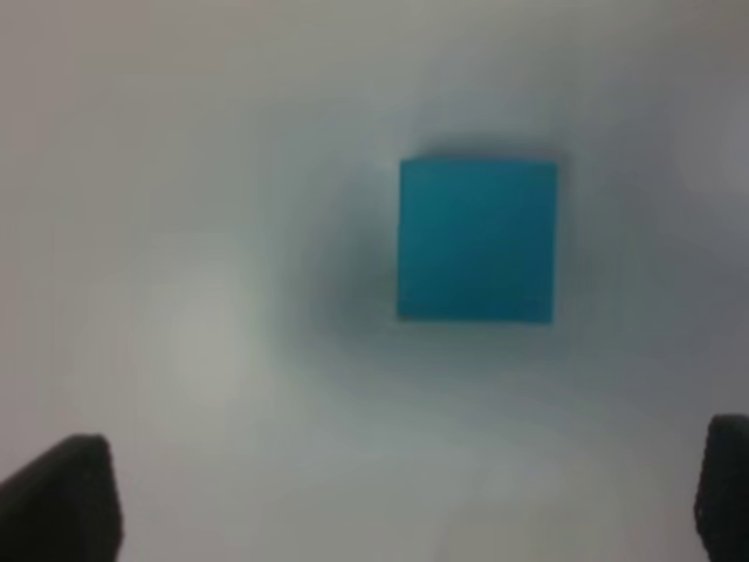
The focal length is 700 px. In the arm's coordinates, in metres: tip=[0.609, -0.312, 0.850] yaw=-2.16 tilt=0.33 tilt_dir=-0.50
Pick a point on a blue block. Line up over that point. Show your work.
Blue block: pixel (476, 227)
Going straight down, the gripper lands at: (396, 368)
Gap right in the image ≈ 0.020 m
Gap up in the image ≈ 0.041 m
Image right, in the arm's axes = (cos(yaw), sin(yaw)) = (cos(-2.16), sin(-2.16)) = (-0.556, -0.831)
Image up, in the arm's axes = (-sin(yaw), cos(yaw)) = (0.831, -0.556)
Move = gap right × image right + gap up × image up = 0.020 × (-0.556, -0.831) + 0.041 × (0.831, -0.556) = (0.023, -0.039) m
Target = tip + move = (0.609, -0.312) + (0.023, -0.039) = (0.632, -0.351) m
Length of the move = √(0.023² + (-0.039)²) = 0.045 m
Lined up already (within 0.02 m)? 0.045 ≥ 0.02, so no
